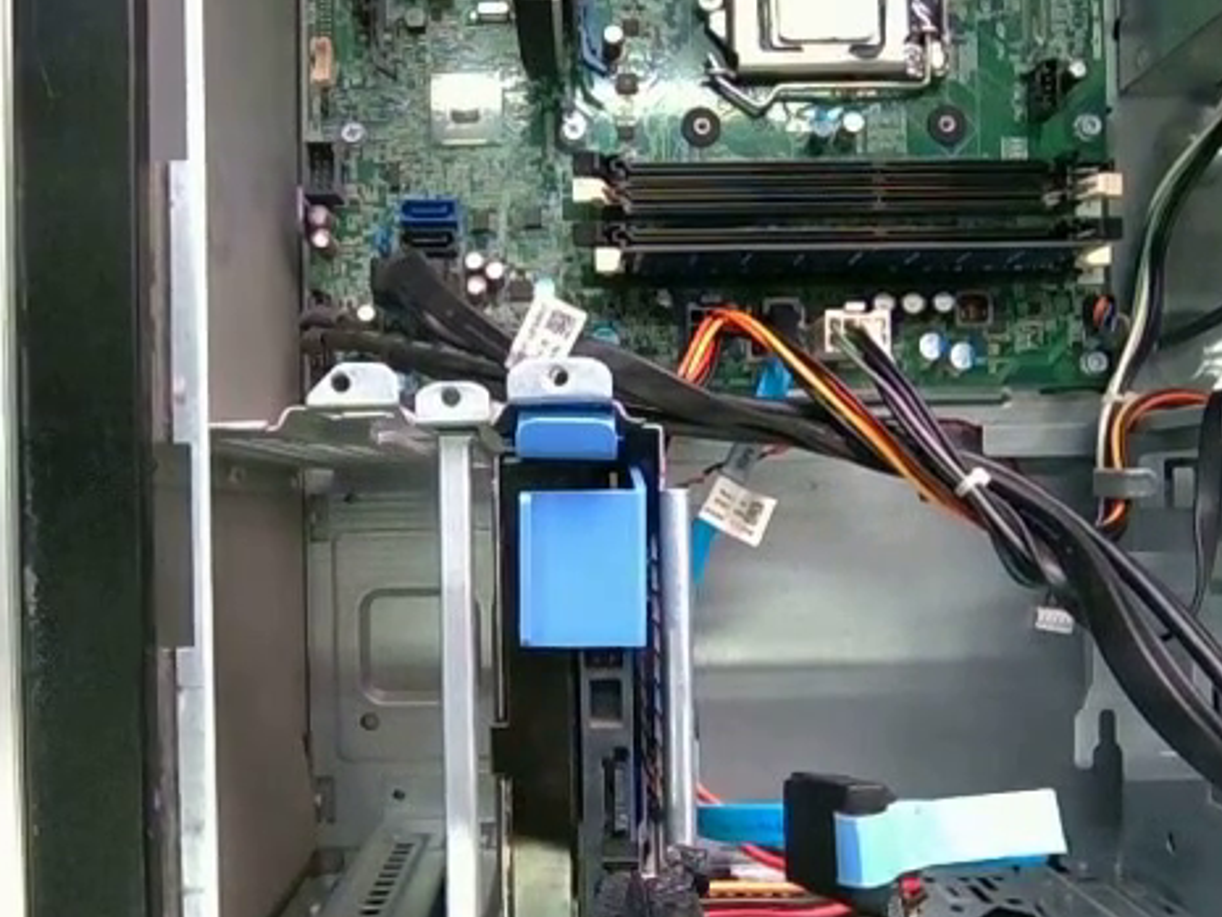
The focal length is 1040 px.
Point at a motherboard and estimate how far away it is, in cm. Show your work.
Pixel: (802, 98)
Opposite edges: (308, 130), (1105, 130)
Apparent size = 1105 − 308 = 797 px
Real size ≈ 24.1 cm
Depth = focal length × real size / apparent size = 1040 × 24.1 / 797 = 31.4 cm
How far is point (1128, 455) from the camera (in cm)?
29.6
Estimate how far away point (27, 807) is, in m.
0.155
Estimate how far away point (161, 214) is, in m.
0.160
